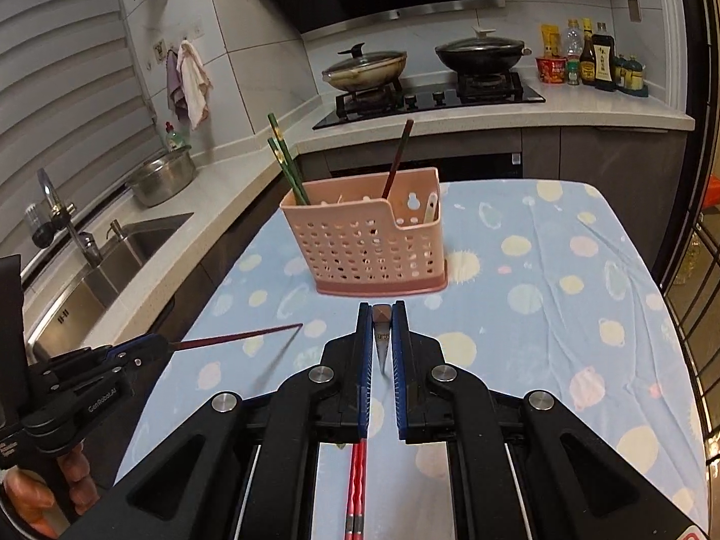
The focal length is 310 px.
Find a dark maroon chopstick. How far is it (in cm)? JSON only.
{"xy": [388, 186], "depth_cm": 36.0}
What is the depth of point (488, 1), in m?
0.94
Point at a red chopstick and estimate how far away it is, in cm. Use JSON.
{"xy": [354, 449], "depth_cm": 24.6}
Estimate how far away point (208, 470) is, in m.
0.04
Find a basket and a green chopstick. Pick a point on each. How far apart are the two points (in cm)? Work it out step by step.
Basket: at (362, 243), depth ≈ 36.5 cm
Green chopstick: at (278, 136), depth ≈ 37.4 cm
Difference across the image ≈ 17.6 cm
Depth difference = 37.4 - 36.5 = 0.9 cm
Straight-line distance = sqrt(difference across the image^2 + depth difference^2) = sqrt(17.6^2 + 0.9^2) = 17.6 cm
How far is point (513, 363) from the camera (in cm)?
28.8
